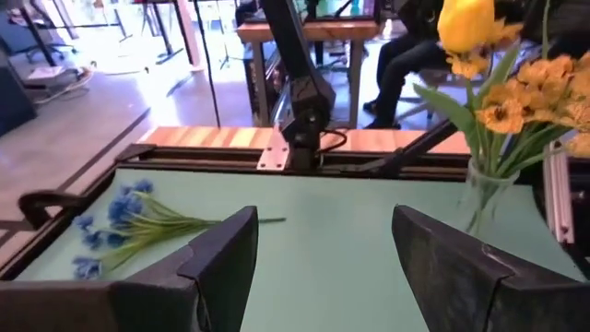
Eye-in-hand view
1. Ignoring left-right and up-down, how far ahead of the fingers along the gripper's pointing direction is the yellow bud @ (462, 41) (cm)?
Approximately 12.8 cm
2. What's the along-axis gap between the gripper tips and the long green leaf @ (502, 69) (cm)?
Approximately 13.8 cm
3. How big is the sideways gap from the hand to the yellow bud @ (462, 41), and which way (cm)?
10.4 cm to the right
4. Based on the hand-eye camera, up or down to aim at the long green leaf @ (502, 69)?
Up
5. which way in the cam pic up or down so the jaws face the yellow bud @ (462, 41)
Up
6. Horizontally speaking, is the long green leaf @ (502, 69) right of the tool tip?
Yes
